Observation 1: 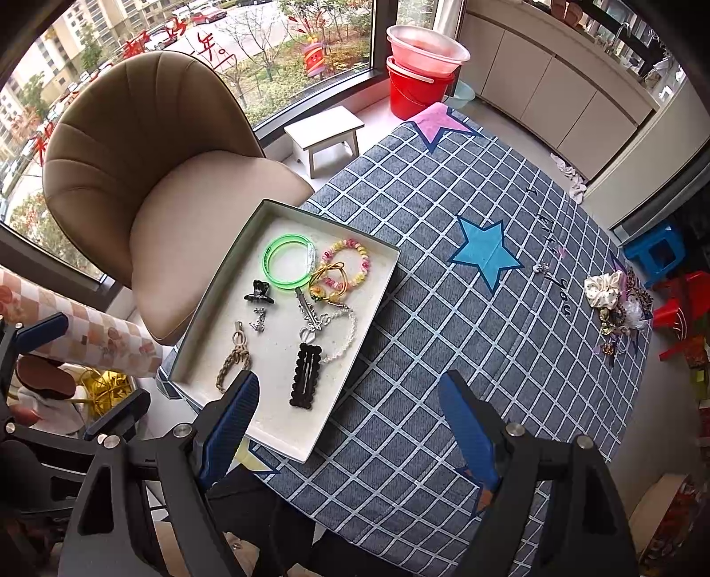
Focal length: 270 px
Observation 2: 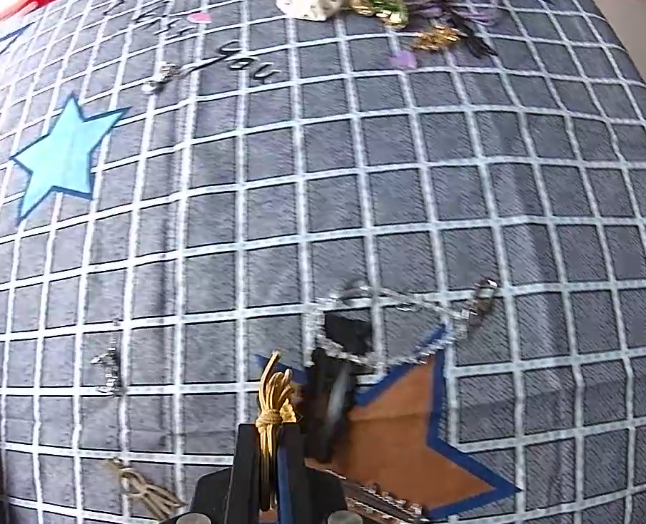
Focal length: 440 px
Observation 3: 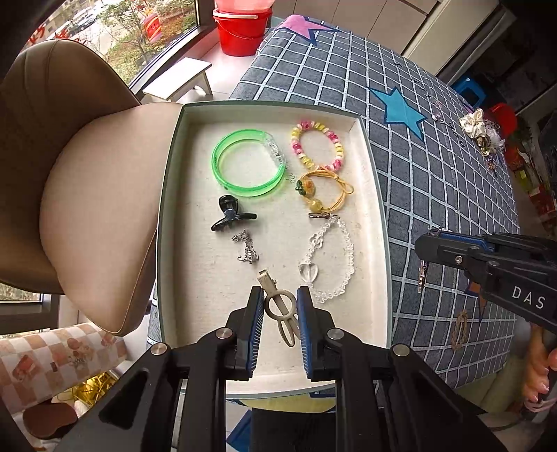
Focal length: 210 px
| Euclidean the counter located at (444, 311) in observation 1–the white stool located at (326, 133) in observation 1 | 35.6 inches |
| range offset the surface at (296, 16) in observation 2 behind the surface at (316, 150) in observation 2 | 1.8 inches |
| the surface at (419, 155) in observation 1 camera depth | 16.9 inches |
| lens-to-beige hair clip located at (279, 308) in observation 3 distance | 4.9 inches |
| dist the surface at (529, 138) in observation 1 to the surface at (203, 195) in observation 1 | 70.3 inches |
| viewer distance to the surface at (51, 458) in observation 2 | 9.3 inches |
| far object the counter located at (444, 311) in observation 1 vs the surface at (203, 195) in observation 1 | The surface at (203, 195) in observation 1 |
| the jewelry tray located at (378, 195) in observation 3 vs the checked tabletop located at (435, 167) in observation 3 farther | The checked tabletop |
